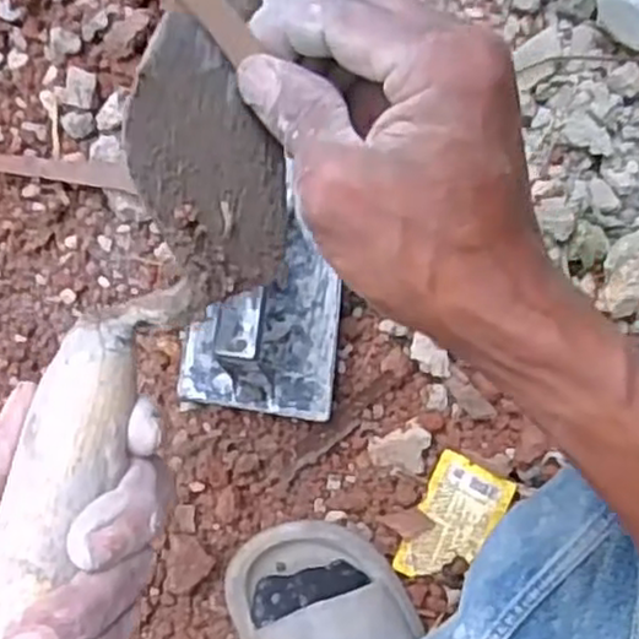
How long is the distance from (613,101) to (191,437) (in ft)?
1.322

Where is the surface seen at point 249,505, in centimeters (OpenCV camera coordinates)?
(-5.3, 14.5, 65.6)

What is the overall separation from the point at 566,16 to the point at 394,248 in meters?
0.473

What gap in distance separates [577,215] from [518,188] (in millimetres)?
350

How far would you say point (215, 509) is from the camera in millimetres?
648

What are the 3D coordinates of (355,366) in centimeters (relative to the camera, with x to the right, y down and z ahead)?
(2.8, 3.6, 64.3)

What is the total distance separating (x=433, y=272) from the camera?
11.01 inches

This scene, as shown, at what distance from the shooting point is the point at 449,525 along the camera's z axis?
0.617 m

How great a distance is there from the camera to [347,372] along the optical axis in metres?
0.645

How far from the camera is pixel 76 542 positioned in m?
0.273

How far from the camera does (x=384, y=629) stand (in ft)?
1.929

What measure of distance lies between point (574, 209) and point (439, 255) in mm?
369

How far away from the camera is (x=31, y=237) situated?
666 millimetres

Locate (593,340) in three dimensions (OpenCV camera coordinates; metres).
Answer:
(0.094, 0.007, 0.285)

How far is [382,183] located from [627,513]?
149 millimetres

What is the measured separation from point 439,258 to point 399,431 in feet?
1.214

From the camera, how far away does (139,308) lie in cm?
29.8

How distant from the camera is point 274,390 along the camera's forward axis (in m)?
0.623
